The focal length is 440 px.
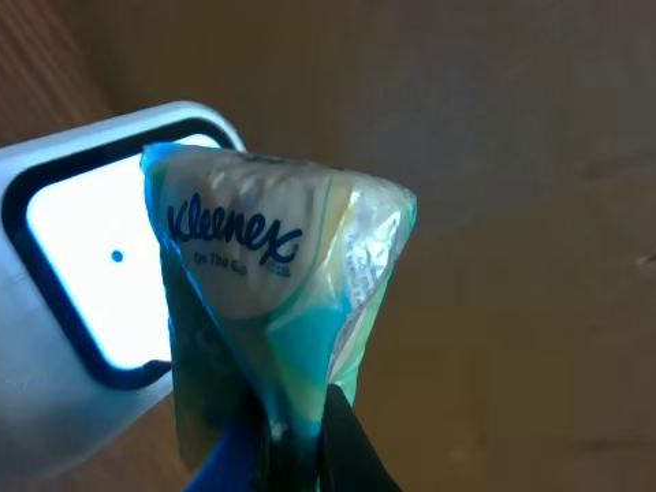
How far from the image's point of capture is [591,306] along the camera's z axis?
8.07 inches

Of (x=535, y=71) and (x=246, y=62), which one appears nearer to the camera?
(x=535, y=71)

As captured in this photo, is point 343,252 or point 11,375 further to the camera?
point 11,375

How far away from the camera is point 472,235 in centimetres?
21.2

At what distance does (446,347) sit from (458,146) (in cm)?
10.7

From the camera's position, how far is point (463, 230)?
0.212 m

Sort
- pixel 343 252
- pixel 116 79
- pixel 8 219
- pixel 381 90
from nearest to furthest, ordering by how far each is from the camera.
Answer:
pixel 343 252 → pixel 8 219 → pixel 381 90 → pixel 116 79

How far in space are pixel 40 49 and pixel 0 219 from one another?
0.141 meters

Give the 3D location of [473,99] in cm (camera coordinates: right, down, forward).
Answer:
(6.1, -6.2, 18.8)

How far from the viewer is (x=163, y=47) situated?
0.227 meters

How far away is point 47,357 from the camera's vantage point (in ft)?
0.378

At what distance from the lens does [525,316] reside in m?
0.218

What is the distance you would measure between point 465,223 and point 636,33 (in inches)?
3.68

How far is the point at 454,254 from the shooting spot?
218 millimetres

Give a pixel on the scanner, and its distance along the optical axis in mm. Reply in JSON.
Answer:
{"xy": [79, 274], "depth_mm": 123}

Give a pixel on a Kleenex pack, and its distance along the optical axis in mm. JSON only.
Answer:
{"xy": [271, 260], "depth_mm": 71}

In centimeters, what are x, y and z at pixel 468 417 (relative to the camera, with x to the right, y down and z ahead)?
(7.9, 9.7, 25.5)

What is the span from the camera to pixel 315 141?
22.0 cm

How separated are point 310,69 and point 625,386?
211 millimetres
